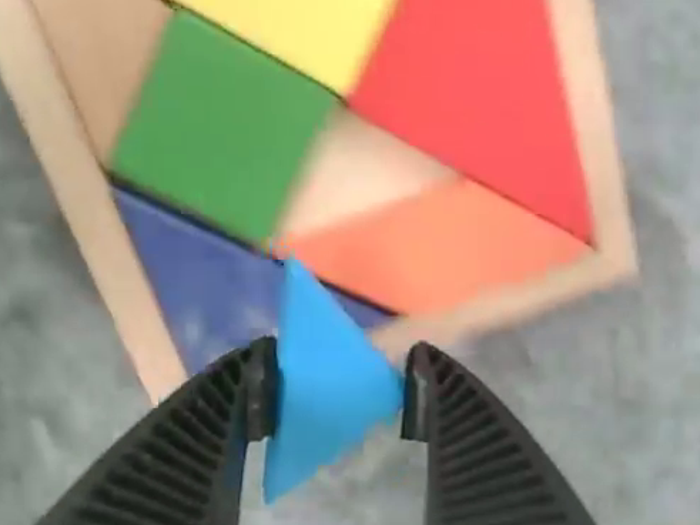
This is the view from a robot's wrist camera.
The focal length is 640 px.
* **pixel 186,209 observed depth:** 14 centimeters
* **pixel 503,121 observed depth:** 14 centimeters
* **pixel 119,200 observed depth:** 13 centimeters
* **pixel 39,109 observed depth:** 13 centimeters
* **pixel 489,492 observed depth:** 9 centimeters
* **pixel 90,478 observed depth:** 9 centimeters
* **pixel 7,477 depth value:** 15 centimeters
